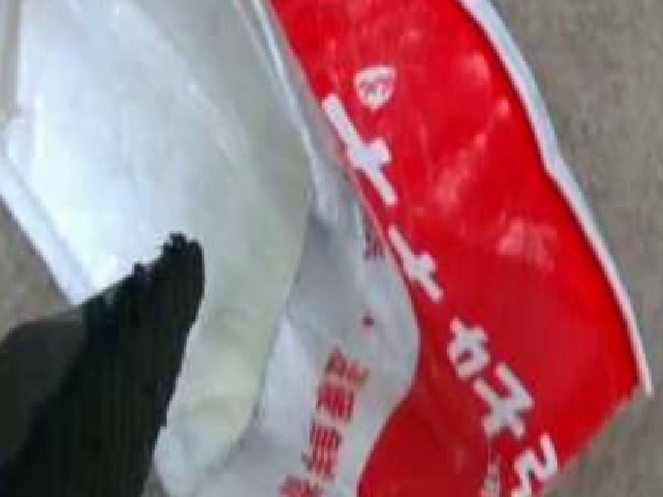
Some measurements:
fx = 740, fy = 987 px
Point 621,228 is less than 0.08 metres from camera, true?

no

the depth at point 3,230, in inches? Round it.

6 inches

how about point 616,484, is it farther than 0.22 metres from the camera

no

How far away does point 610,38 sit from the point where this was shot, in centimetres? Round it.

20 centimetres

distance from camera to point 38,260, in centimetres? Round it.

16 centimetres

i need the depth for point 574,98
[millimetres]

191 millimetres

